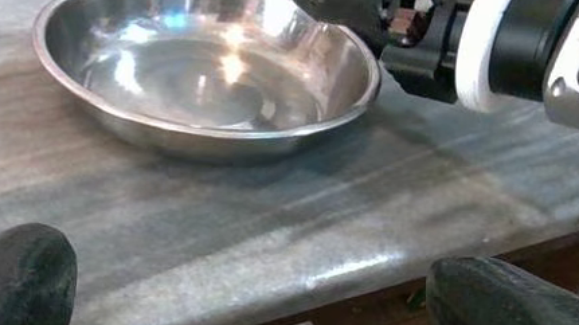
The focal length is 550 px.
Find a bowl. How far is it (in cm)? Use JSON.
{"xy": [199, 59], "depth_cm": 26.1}
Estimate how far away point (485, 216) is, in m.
0.209
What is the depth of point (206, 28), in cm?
27.8
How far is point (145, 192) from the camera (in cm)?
19.5
